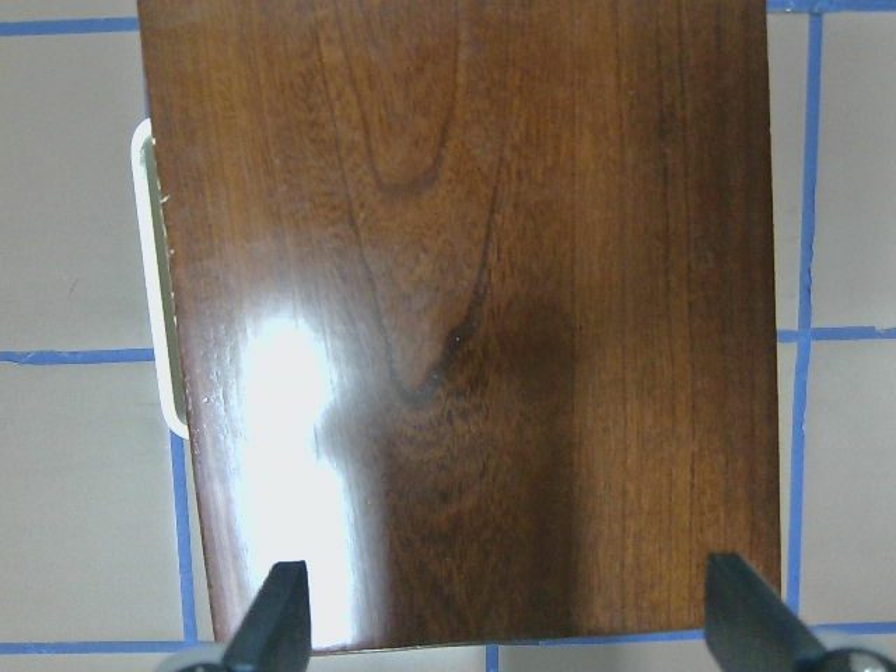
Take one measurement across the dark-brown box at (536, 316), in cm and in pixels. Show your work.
Real size: about 25.7 cm
Opposite edges: (180, 327), (772, 309)
Size in the image = sqrt((772 - 180)^2 + (327 - 309)^2) = 592 px
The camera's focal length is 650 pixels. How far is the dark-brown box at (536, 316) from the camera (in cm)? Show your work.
Depth = focal length * real size / size in the image = 650 * 25.7 / 592 = 28.2 cm
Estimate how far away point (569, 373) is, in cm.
28.5
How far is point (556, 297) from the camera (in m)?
0.282
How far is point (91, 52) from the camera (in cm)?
47.4
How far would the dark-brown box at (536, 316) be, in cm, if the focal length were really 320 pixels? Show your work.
Depth = focal length * real size / size in the image = 320 * 25.7 / 592 = 13.9 cm
